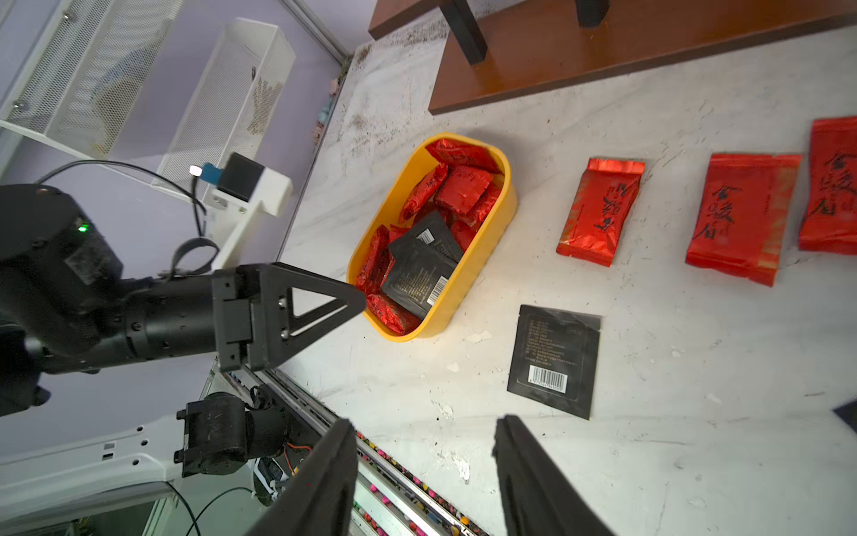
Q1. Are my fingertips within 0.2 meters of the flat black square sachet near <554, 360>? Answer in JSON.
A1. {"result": false}

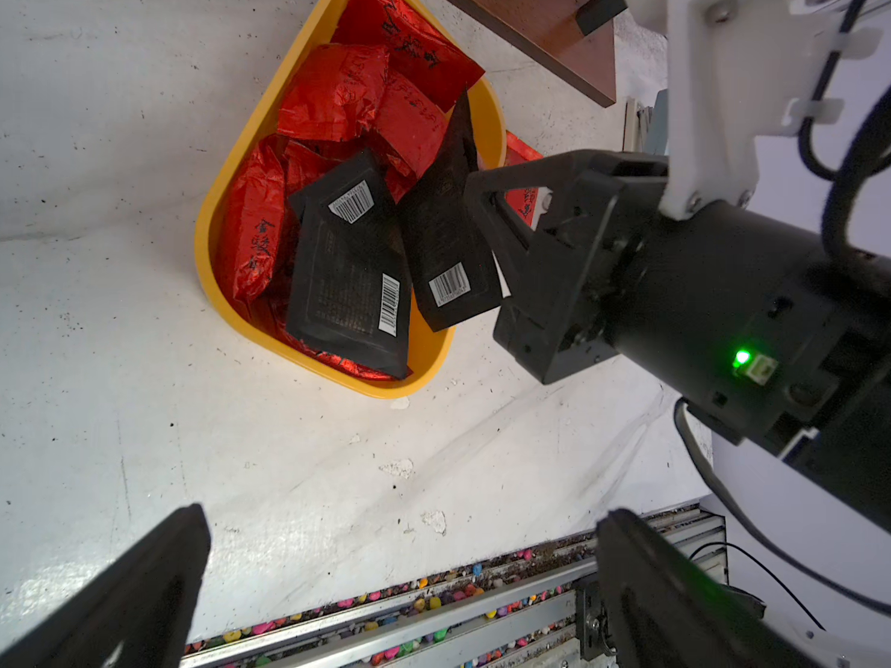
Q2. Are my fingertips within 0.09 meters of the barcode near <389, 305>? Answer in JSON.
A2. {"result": false}

